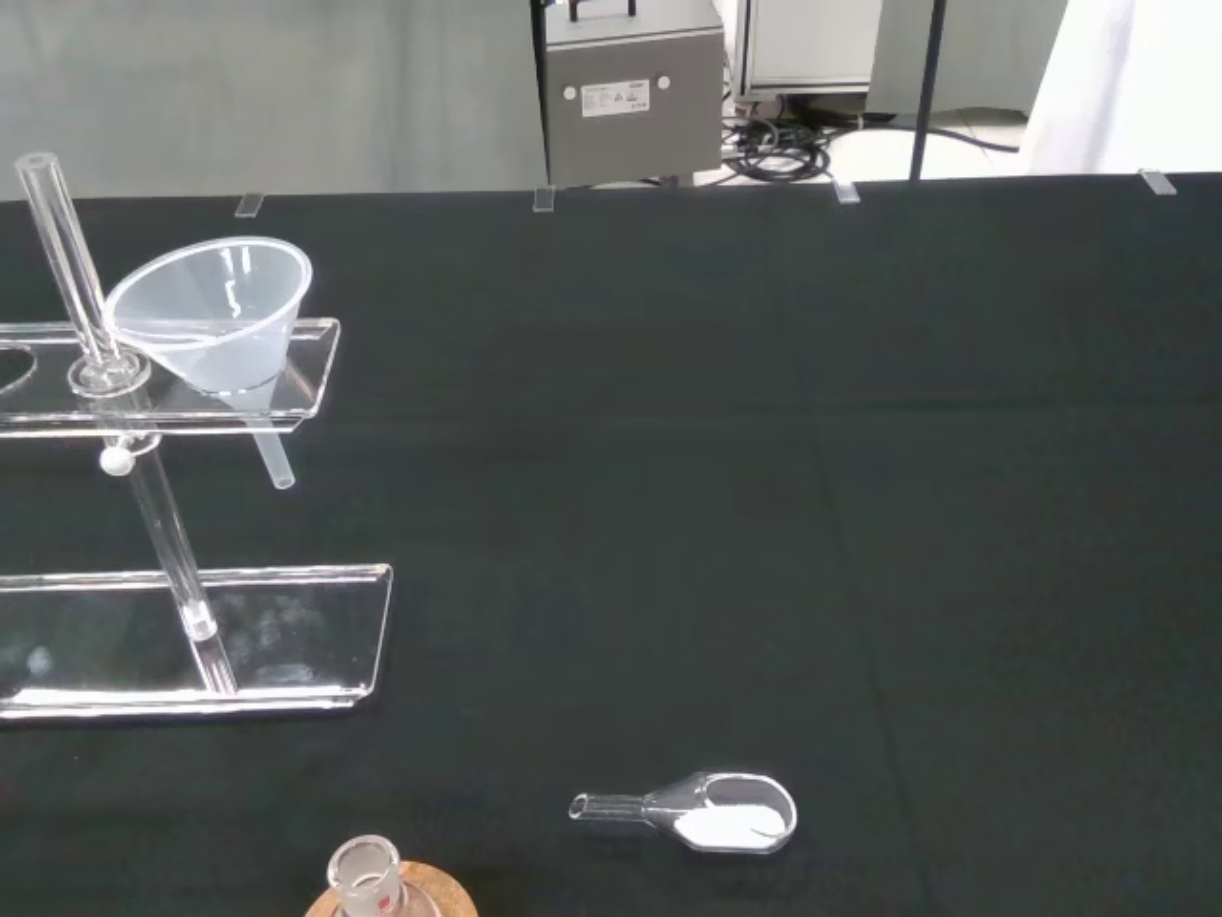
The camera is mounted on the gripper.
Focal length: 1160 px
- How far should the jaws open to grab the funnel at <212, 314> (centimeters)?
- About 7.6 centimeters.
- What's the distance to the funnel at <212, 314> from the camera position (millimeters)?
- About 527 millimeters.
